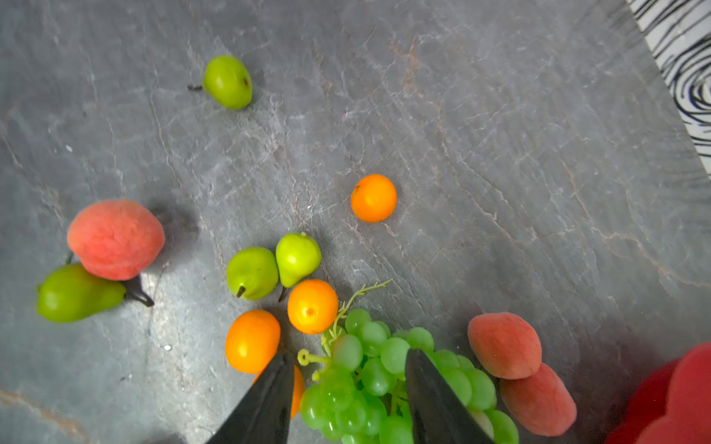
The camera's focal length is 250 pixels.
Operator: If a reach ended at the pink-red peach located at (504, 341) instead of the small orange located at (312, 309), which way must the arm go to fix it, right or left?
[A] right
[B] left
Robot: B
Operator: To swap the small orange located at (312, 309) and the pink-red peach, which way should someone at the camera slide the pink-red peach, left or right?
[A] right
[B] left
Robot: B
